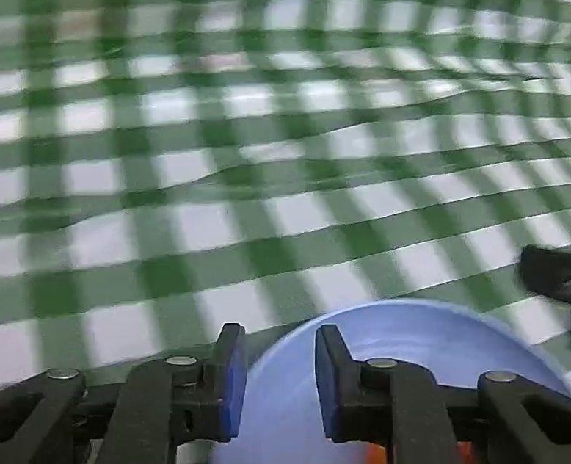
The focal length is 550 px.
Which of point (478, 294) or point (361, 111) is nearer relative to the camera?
point (478, 294)

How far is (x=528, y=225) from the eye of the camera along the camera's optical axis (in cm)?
38.3

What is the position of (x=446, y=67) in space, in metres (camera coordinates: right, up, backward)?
(0.166, 0.167, -0.524)

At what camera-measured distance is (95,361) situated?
0.253 metres

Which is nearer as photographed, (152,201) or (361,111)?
(152,201)

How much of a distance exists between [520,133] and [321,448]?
370mm

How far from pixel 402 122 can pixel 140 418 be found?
15.12 inches

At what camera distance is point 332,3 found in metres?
0.478

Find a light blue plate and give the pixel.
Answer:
[409,347]

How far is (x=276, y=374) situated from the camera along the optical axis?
0.814ft

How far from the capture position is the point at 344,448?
0.244m

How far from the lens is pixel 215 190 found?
13.56 inches

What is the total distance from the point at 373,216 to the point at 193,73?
18.8cm

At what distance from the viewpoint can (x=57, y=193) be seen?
316mm

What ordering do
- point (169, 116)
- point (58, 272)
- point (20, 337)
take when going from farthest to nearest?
point (169, 116) > point (58, 272) > point (20, 337)

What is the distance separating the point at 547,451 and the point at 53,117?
0.371m

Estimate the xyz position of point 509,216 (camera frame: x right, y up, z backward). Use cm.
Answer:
(16.8, 1.0, -38.4)

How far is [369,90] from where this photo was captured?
448 mm
